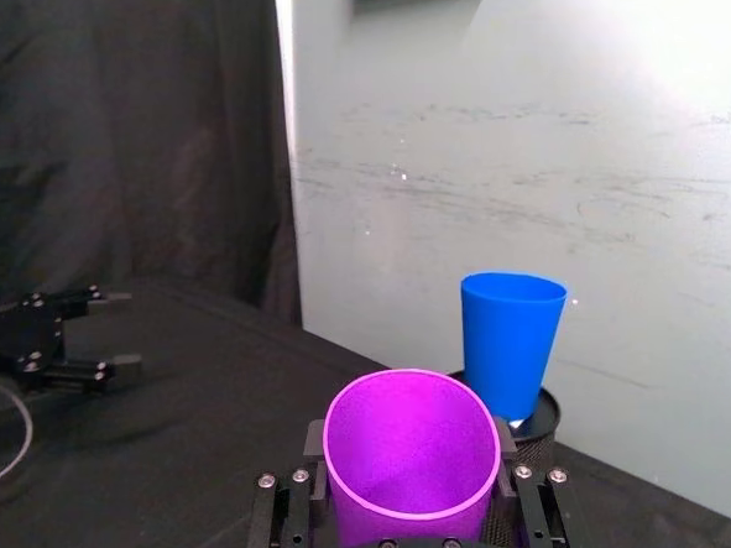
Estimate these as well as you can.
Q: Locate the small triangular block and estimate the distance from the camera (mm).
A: Not in view
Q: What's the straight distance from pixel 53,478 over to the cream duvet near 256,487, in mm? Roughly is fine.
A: Can't see any cream duvet
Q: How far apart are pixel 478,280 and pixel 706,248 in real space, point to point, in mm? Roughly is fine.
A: 392
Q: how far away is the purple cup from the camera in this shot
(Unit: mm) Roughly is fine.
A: 170
